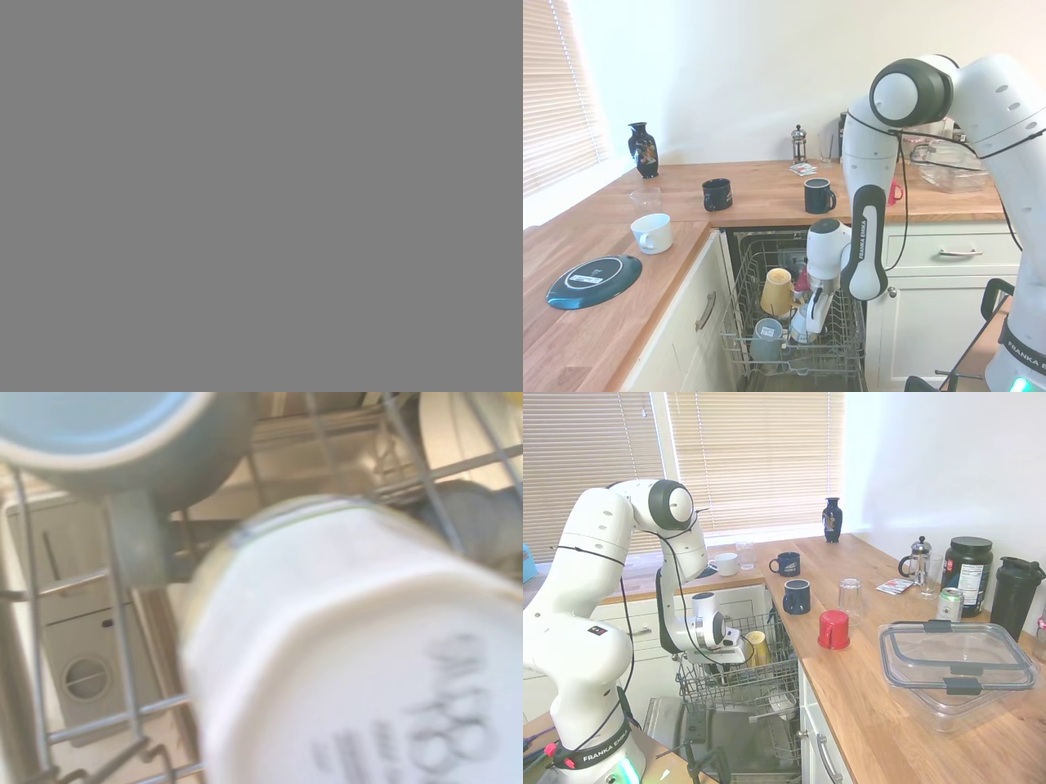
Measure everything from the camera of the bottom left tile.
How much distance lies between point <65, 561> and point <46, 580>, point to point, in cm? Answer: 2 cm
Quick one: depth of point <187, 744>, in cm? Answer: 42 cm
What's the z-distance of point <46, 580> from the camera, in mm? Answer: 385 mm
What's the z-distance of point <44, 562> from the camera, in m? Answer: 0.39 m
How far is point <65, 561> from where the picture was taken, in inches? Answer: 15 in
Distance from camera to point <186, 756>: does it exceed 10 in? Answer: yep
